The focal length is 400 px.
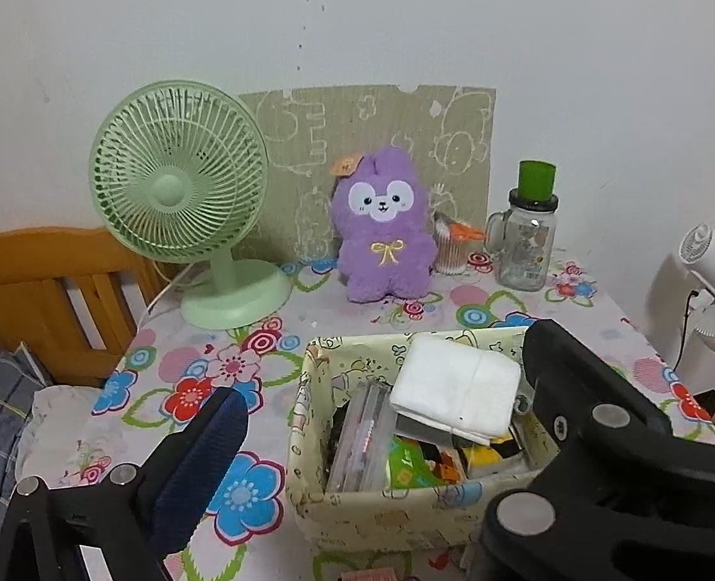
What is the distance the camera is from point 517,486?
7.86 inches

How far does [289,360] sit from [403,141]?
36.5 cm

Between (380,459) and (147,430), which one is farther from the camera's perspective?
(147,430)

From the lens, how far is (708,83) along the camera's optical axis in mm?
473

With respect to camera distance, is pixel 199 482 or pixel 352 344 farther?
pixel 352 344

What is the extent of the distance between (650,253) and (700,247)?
0.520 ft

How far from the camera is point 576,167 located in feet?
1.944

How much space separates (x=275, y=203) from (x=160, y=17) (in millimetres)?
376

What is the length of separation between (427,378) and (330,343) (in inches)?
3.49

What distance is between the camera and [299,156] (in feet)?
1.928

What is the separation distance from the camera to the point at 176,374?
17.49 inches

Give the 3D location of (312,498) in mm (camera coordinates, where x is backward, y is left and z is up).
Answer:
(-204, 28, -118)

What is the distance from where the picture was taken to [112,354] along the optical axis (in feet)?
2.451

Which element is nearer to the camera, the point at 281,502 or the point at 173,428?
the point at 281,502

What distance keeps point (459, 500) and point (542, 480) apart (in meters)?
0.176

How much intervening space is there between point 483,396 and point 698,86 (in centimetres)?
77.6

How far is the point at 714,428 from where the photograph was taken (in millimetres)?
280

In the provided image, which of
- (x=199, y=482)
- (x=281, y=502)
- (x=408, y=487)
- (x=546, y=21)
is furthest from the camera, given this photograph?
(x=546, y=21)

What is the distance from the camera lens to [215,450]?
0.096 metres

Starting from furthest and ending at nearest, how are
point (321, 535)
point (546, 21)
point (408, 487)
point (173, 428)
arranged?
point (546, 21) → point (173, 428) → point (408, 487) → point (321, 535)

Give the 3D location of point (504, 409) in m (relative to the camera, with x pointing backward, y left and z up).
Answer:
(-0.263, -0.104, -0.087)

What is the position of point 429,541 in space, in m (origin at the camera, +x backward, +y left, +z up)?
(-0.236, -0.045, -0.178)

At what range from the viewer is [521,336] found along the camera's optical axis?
1.058 feet
